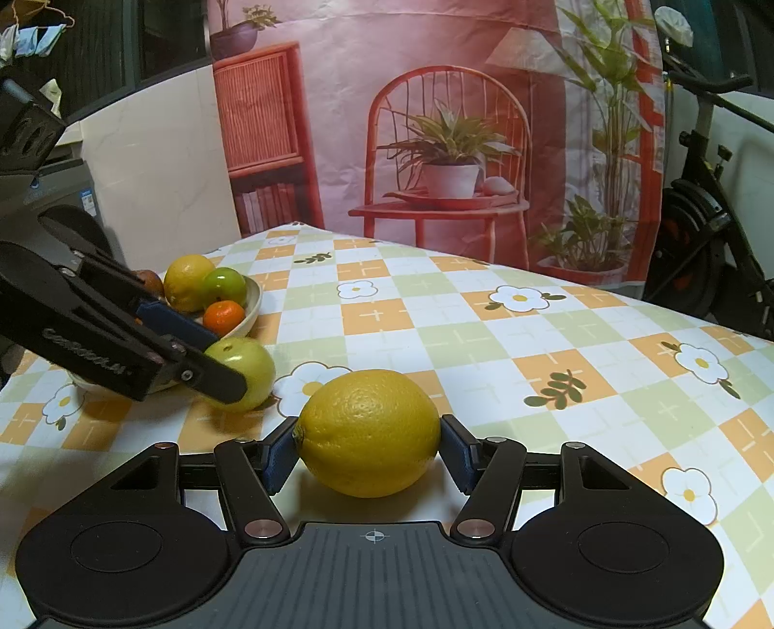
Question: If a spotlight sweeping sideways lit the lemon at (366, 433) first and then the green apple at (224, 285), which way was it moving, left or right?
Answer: left

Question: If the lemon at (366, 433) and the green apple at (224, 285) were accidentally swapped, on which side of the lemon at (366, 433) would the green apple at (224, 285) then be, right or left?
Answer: right

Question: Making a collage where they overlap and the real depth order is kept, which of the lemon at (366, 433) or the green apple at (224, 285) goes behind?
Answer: the green apple

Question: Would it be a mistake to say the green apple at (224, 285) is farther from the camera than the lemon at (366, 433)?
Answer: no

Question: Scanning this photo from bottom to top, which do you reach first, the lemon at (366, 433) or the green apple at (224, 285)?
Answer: the lemon

